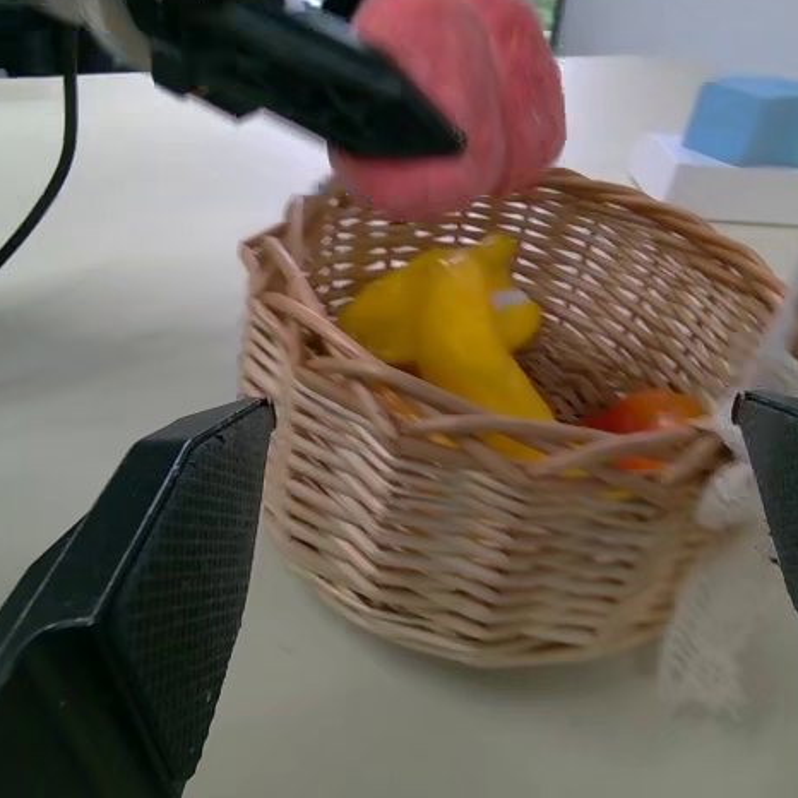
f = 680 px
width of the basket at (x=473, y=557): 13 centimetres
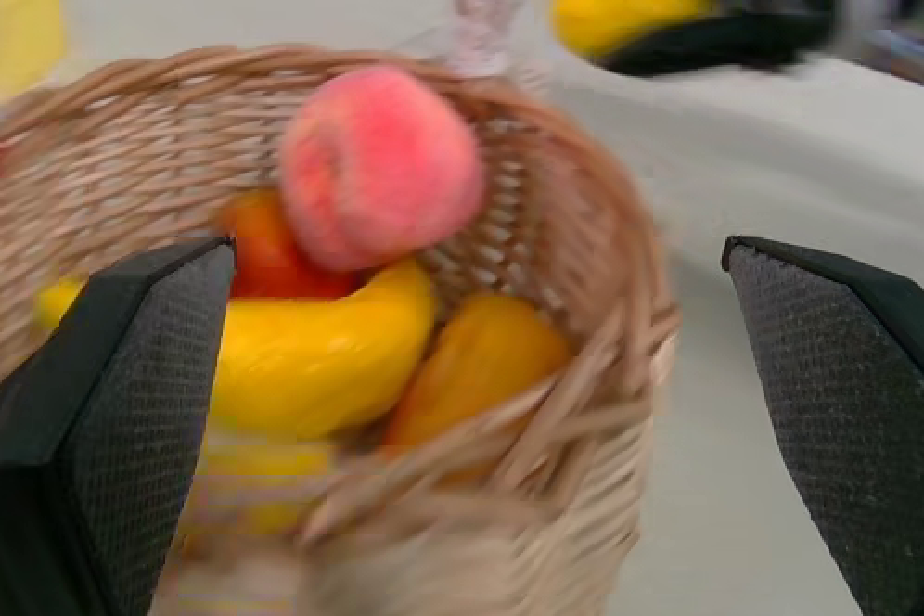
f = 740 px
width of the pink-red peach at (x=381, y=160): 6 centimetres
